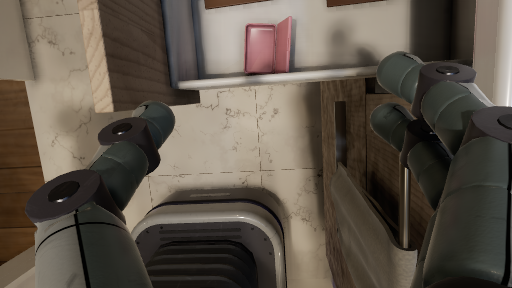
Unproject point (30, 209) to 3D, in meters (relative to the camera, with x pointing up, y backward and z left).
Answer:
(-0.018, -0.076, 0.061)

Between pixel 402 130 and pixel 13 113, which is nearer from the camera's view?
pixel 402 130

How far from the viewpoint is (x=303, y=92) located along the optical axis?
0.976 m

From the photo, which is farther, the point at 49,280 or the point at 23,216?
the point at 23,216

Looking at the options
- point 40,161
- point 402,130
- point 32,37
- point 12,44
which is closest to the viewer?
point 402,130

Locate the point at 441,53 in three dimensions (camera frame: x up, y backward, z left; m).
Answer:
(0.128, -0.398, -0.262)

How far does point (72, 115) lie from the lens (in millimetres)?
1054

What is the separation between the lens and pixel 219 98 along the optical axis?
1001 mm

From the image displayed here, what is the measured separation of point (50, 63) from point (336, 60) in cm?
107.6

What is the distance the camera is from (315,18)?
0.403m

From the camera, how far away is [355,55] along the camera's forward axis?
0.407m

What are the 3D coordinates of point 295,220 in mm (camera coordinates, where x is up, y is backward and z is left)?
(-287, -1057, -148)

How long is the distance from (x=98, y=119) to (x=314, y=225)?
89.7 centimetres

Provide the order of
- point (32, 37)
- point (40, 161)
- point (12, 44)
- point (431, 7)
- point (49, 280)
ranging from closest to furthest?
point (49, 280) → point (431, 7) → point (12, 44) → point (32, 37) → point (40, 161)

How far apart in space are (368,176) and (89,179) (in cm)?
43.6

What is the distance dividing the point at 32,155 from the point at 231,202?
2.718 ft

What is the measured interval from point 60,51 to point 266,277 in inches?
41.33

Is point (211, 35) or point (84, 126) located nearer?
point (211, 35)

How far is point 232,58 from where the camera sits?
42.1 centimetres

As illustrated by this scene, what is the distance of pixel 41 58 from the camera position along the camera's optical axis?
1026mm

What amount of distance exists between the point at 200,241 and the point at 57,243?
2.615 feet

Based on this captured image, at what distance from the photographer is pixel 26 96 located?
3.460 feet

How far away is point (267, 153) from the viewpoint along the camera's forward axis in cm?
102.2
